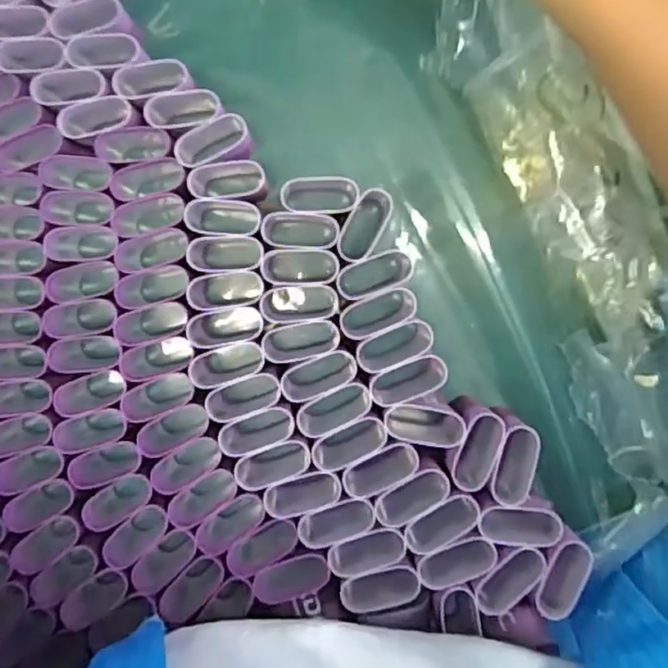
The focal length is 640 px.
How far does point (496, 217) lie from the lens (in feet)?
1.050

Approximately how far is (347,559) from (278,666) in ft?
0.237

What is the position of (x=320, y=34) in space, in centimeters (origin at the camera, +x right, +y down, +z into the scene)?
(-0.6, -15.3, 31.1)

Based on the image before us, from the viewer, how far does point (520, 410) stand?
0.332 metres

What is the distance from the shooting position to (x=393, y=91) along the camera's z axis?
311mm

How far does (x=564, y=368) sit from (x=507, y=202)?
84 millimetres

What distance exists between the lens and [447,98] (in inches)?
12.08

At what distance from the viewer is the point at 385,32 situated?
305mm

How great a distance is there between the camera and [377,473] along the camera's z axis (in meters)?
0.339

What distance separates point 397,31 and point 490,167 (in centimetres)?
8.1

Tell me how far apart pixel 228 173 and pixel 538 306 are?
167mm

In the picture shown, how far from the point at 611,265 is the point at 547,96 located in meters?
0.083

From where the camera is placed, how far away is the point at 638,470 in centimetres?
32.8

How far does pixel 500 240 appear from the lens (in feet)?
1.057

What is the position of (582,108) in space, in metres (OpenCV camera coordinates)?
(0.115, -0.107, 0.303)

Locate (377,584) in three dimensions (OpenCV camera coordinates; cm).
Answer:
(1.7, 10.9, 31.3)

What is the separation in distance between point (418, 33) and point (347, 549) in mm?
249

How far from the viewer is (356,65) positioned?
1.022 feet
